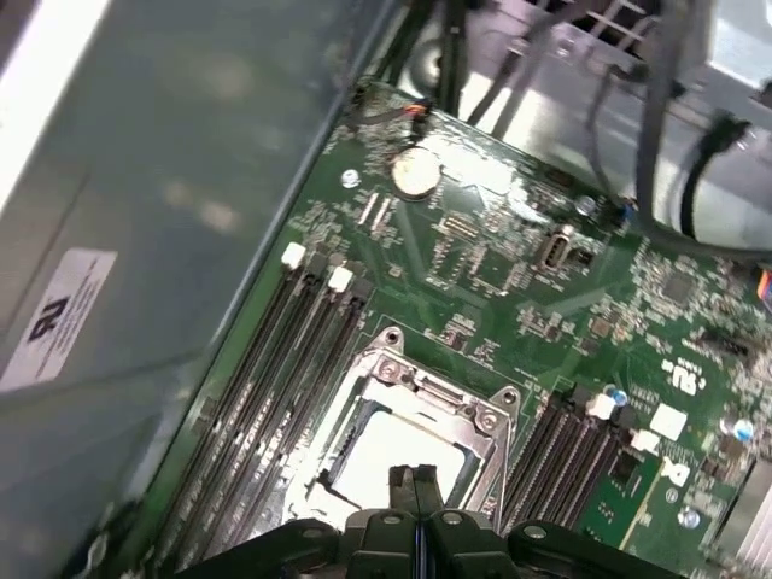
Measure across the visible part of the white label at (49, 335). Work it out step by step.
Physical size ≈ 3.0 cm
Opposite edges: (24, 386), (92, 250)
Apparent size = √((92 - 24)² + (386 - 250)²) = 152 px
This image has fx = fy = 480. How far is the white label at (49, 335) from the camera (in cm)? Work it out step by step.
Depth = focal length · physical size / apparent size = 480 · 3.0 / 152 = 9.5 cm
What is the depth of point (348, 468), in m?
0.198
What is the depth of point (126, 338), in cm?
12.6
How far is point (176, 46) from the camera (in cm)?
8.7
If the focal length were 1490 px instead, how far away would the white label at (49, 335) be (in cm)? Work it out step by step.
Depth = focal length · physical size / apparent size = 1490 · 3.0 / 152 = 29.4 cm
